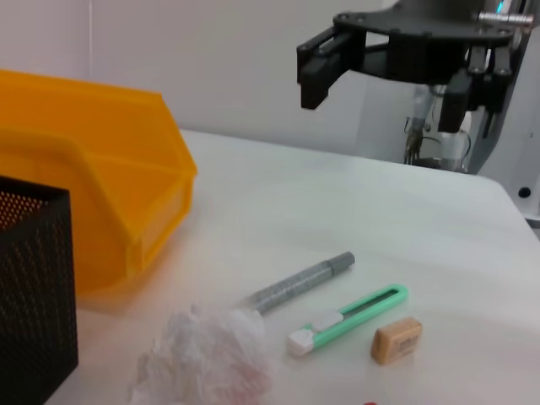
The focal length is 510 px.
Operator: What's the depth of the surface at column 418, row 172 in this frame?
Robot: 68.9 cm
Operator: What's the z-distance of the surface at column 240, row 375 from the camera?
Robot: 26.6 cm
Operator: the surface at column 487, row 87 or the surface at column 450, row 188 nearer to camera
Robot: the surface at column 487, row 87
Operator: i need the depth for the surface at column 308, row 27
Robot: 70.4 cm
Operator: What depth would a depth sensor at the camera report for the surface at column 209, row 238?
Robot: 46.0 cm
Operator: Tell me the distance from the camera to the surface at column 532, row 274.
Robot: 46.4 cm
